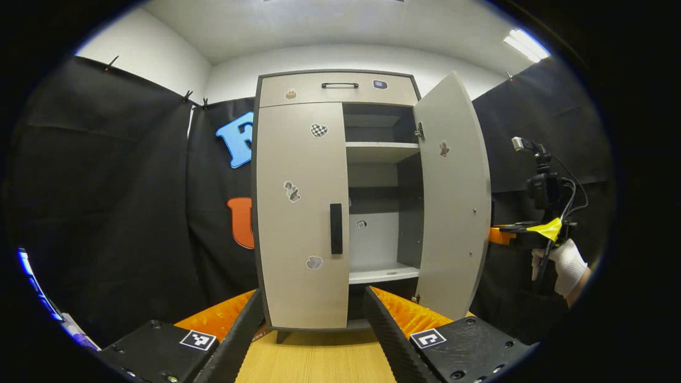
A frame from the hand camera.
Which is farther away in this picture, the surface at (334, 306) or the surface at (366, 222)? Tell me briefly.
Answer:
The surface at (366, 222) is further away.
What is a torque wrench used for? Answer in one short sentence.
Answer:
It tightens bolts or nuts to a set amount of turning force.
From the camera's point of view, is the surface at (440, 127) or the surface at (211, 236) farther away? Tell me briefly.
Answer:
The surface at (211, 236) is farther.
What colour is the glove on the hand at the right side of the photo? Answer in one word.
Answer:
White
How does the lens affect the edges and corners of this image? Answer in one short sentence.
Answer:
The wide fisheye lens curves the scene and leaves the corners black.
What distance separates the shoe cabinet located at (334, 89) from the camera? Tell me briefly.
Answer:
The shoe cabinet located at (334, 89) sits about 21.5 in away.
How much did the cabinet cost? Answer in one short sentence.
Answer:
I can't tell the cabinet's price from the photo.
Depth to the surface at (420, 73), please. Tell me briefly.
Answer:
Its depth is about 54.4 in.
